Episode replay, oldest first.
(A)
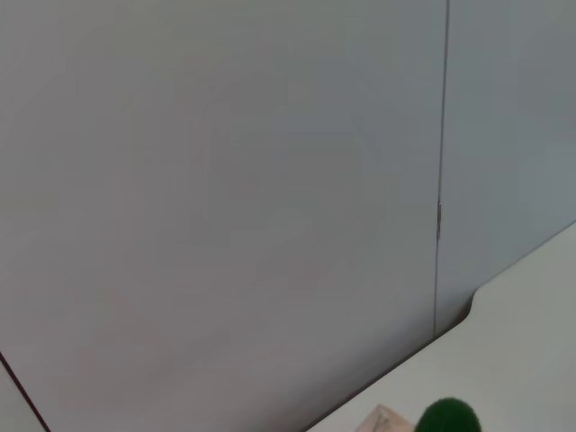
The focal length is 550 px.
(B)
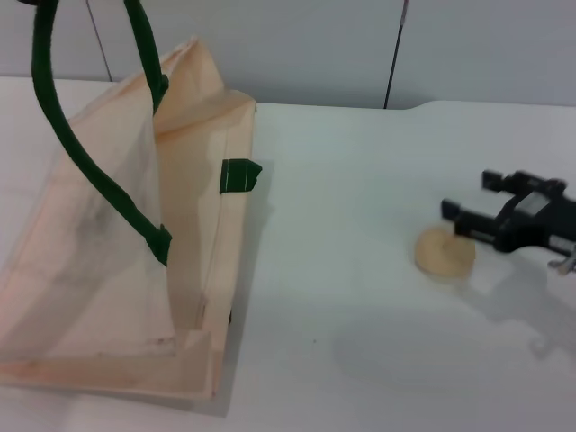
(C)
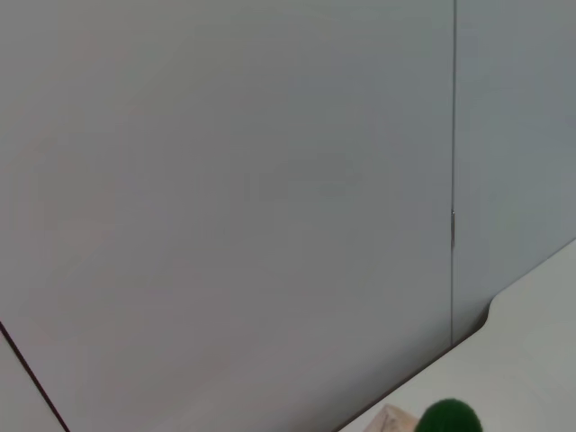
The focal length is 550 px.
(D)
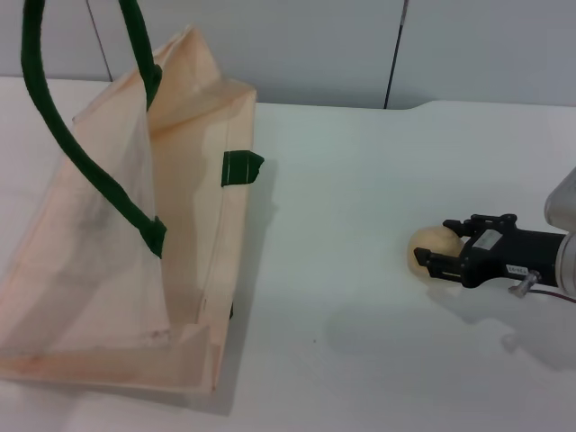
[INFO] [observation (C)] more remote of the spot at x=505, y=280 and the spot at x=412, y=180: the spot at x=505, y=280
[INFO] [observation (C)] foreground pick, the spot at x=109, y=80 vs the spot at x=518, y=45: the spot at x=109, y=80
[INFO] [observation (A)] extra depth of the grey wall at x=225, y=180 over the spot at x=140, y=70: 0.067 meters
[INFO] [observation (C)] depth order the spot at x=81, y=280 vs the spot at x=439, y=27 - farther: the spot at x=439, y=27
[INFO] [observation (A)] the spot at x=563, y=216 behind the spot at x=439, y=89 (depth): 0.234 meters
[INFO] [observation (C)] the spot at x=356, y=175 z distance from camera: 0.452 meters
